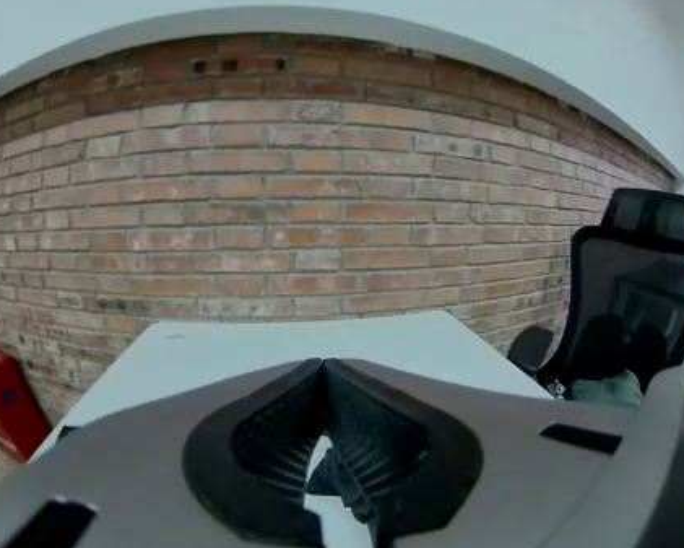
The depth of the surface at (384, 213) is 0.573 metres.
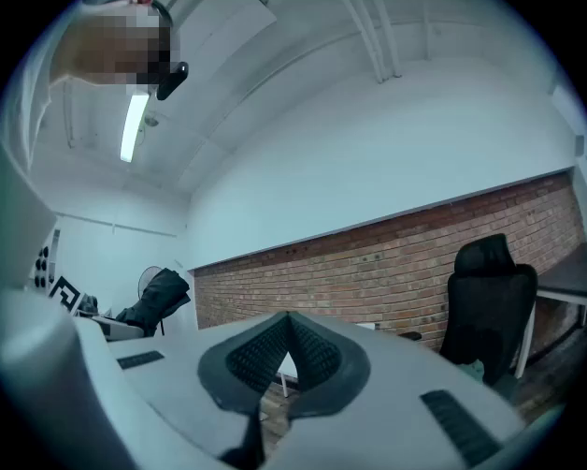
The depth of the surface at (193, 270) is 2.287 metres.
